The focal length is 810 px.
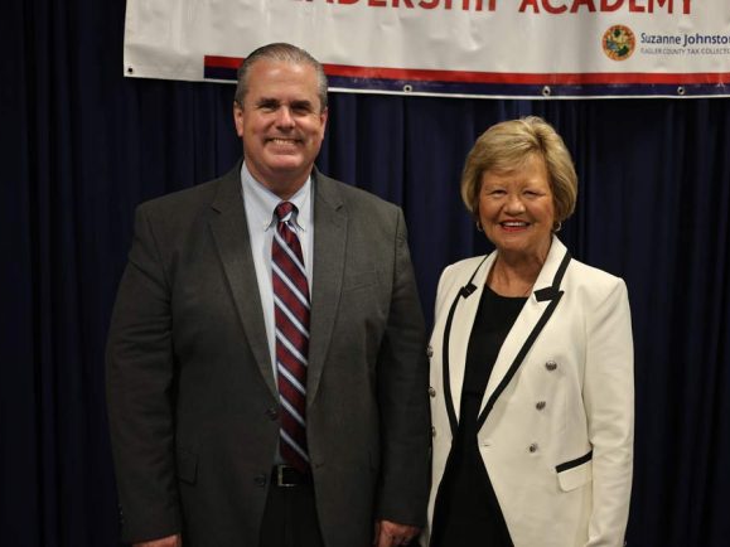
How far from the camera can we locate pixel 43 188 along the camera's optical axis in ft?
7.78

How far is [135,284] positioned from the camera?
1785 mm

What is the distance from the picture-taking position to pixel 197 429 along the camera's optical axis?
181 centimetres

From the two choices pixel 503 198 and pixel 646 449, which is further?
pixel 646 449

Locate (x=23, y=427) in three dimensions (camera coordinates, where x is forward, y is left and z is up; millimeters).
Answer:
(2414, 1026, -464)

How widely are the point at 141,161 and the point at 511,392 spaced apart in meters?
1.36

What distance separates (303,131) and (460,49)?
37.0 inches

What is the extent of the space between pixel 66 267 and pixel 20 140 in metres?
0.39

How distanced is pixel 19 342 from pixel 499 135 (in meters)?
1.54

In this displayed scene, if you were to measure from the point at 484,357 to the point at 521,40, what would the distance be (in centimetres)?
118

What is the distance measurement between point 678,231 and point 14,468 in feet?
7.42

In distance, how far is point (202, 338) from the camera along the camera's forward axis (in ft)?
5.80

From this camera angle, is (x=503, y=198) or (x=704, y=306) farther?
(x=704, y=306)

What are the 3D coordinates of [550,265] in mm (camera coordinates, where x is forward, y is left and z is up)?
(1853, -422, 19)

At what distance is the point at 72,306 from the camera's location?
241 centimetres

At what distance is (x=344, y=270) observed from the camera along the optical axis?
6.07 feet

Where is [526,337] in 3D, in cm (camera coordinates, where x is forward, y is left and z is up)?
(179, -36, -14)

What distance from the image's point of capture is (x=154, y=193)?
249 cm

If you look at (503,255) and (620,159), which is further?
(620,159)

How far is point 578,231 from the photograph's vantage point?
273 centimetres

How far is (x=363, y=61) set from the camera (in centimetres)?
249
